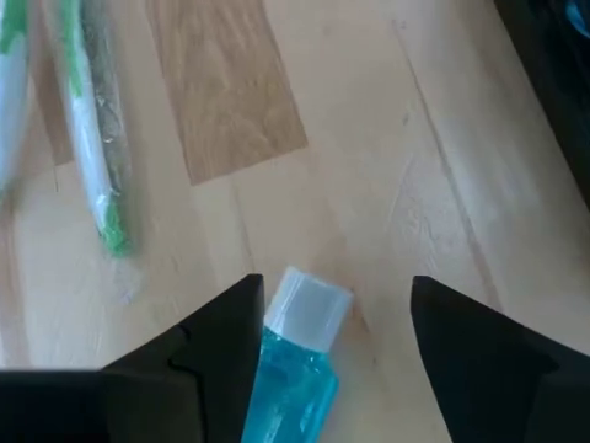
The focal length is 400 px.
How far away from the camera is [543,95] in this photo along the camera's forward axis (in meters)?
0.129

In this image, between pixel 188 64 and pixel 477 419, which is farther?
pixel 188 64

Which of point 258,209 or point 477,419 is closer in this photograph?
point 477,419

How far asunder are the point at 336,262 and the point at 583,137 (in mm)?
85

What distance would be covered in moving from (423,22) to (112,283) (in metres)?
0.147

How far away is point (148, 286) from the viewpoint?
0.144m

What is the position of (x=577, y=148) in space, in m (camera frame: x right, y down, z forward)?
(0.088, -0.023, 0.122)

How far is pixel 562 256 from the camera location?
0.124 meters

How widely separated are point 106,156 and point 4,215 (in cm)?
4.8

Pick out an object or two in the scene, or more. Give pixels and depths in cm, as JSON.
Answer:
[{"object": "small blue bottle", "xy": [294, 351], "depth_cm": 12.6}]

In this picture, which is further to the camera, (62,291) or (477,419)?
(62,291)

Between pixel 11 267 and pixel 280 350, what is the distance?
0.363ft

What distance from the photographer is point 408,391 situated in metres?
0.126

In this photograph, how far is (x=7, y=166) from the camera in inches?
6.19

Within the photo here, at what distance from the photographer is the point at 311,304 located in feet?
0.422

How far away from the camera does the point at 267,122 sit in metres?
0.145

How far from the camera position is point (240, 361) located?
0.263ft

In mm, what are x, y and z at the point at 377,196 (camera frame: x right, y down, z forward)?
(28, -9, 135)
